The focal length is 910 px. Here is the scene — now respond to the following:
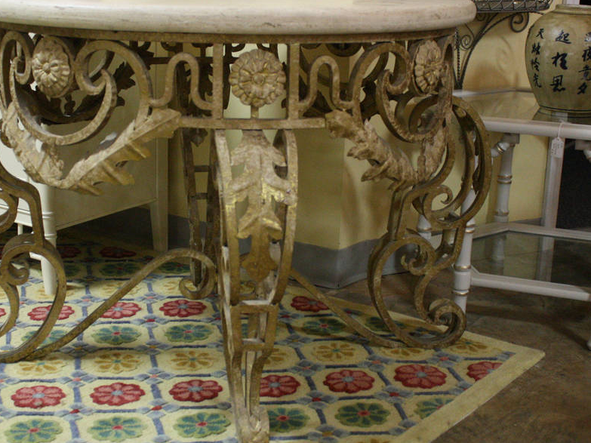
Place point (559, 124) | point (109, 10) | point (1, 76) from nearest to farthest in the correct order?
point (109, 10), point (1, 76), point (559, 124)

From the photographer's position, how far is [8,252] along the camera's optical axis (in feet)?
6.70

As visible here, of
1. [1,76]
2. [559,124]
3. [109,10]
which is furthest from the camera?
[559,124]

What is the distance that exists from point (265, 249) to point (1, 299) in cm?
115

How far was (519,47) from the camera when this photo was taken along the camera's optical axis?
9.59ft

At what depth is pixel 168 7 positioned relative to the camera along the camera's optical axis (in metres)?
1.51

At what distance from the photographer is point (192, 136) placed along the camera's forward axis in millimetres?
2326

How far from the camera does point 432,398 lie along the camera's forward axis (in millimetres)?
1982

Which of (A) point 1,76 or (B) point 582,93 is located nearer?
(A) point 1,76

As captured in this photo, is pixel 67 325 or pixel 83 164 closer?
pixel 83 164

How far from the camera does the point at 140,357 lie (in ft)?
7.00

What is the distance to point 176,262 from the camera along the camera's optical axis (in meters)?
2.82

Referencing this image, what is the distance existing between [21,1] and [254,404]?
0.85 m

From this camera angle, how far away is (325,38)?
1.59 metres

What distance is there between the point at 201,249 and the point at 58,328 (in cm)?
43

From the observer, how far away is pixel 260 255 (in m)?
1.60

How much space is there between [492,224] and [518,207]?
0.41m

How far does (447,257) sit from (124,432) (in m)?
0.89

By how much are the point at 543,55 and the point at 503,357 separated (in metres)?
0.77

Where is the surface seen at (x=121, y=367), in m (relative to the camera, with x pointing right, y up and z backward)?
(-0.40, -0.34, -2.07)

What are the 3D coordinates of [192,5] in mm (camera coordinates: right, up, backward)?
(-173, 361, -1523)

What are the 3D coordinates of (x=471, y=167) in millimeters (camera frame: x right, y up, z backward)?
(409, 125, -2145)
